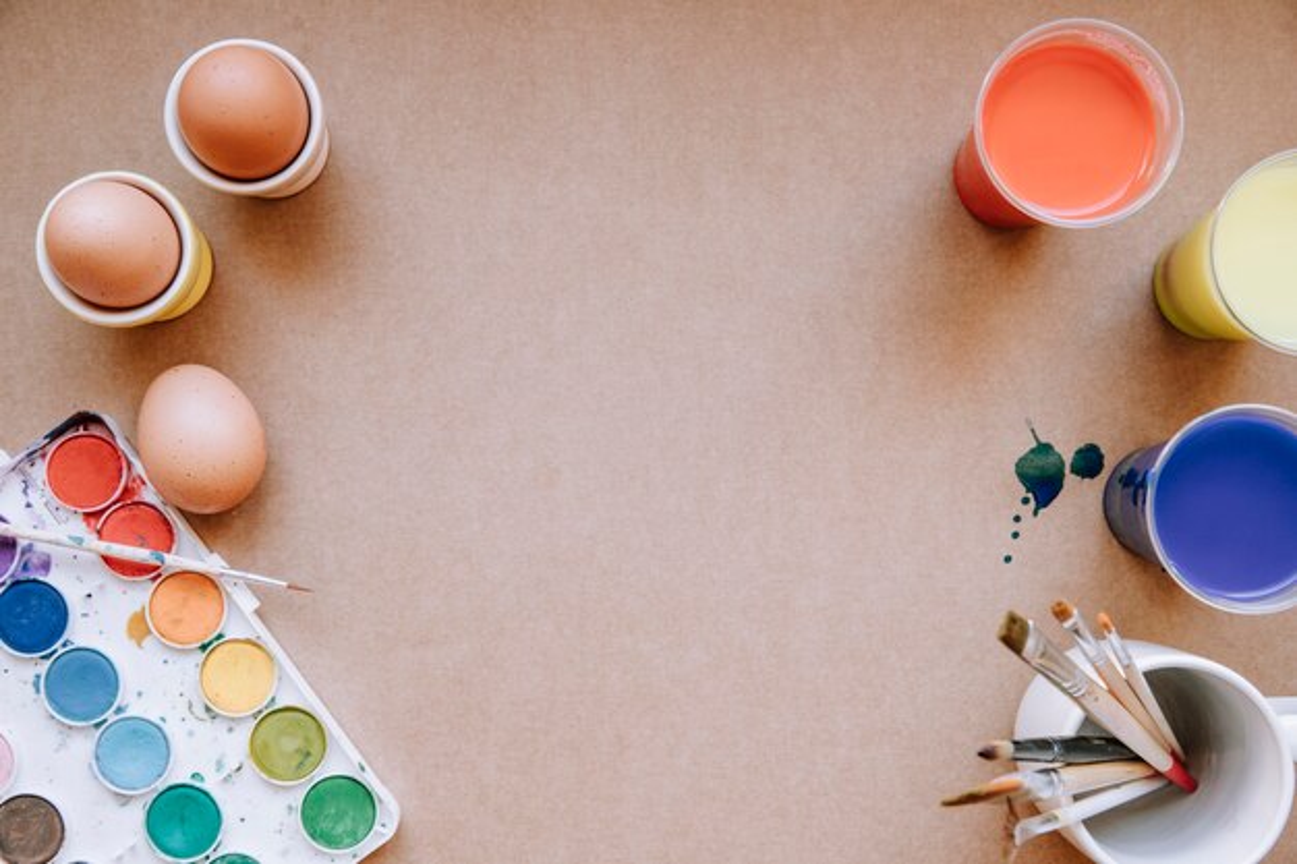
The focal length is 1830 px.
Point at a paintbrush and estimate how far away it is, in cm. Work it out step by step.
Position in the image: (1053, 782)
Opposite edges: (943, 798), (1153, 769)
Span in the image = sqrt((1153 - 943)^2 + (798 - 769)^2) = 212 px
Real span: about 6.8 cm
Depth = focal length * real span / span in the image = 1830 * 6.8 / 212 = 58.7 cm
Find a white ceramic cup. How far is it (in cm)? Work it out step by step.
Position in the image: (272, 183)
Opposite edges: (166, 98), (328, 160)
Span in the image = sqrt((328 - 166)^2 + (160 - 98)^2) = 173 px
Real span: about 6.2 cm
Depth = focal length * real span / span in the image = 1830 * 6.2 / 173 = 65.6 cm
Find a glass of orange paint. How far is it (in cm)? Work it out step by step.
Position in the image: (1070, 129)
Opposite edges: (964, 206), (1163, 61)
Span in the image = sqrt((1163 - 964)^2 + (206 - 61)^2) = 246 px
Real span: about 8.8 cm
Depth = focal length * real span / span in the image = 1830 * 8.8 / 246 = 65.5 cm
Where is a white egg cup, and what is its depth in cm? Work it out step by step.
Position in the image: (173, 293)
Opposite edges: (36, 253), (212, 268)
Span in the image = sqrt((212 - 36)^2 + (268 - 253)^2) = 177 px
Real span: about 6.3 cm
Depth = focal length * real span / span in the image = 1830 * 6.3 / 177 = 65.1 cm
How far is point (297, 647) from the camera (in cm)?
67.9
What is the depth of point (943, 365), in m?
0.687
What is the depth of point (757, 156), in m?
0.690
